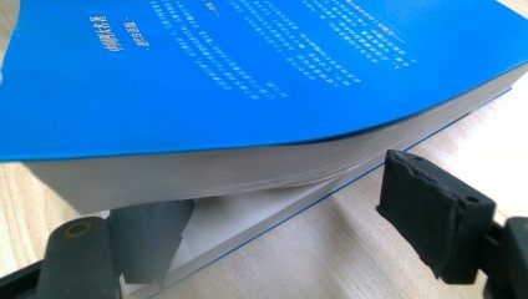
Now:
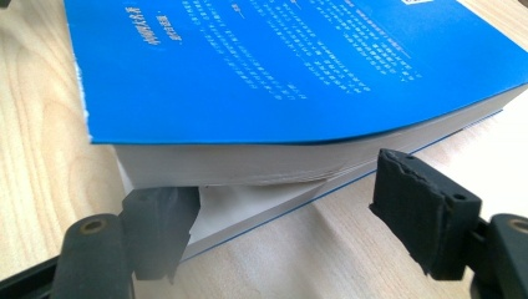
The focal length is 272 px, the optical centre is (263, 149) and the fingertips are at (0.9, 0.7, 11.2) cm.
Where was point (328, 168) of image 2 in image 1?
[320, 170]
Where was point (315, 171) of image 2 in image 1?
[306, 174]
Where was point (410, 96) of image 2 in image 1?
[406, 84]
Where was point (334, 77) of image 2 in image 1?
[320, 71]
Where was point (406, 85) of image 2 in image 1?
[401, 72]
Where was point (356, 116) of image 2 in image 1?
[349, 111]
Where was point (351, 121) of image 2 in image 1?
[344, 117]
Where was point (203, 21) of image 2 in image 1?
[175, 24]
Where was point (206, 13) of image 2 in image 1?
[178, 15]
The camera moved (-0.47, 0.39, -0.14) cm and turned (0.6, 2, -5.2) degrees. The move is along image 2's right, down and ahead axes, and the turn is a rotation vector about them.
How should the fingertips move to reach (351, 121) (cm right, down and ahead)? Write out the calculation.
Same point in image 1: (344, 117)
Lens distortion: small, but there's too little parallax to triangulate reliably
Depth by eye ≈ 10.6 cm
Right of the camera = (x − centre x) × depth / focal length = (351 − 263) × 10.6 / 272 = 3.4 cm
Down from the camera = (y − centre y) × depth / focal length = (121 − 149) × 10.6 / 272 = -1.1 cm
From the fingertips = (right, down, depth) − fingertips = (3.4, -1.1, 10.6) − (0.9, 0.7, 11.2) = (2.5, -1.8, -0.6) cm
If I closed now, would that point be between the fingertips? no
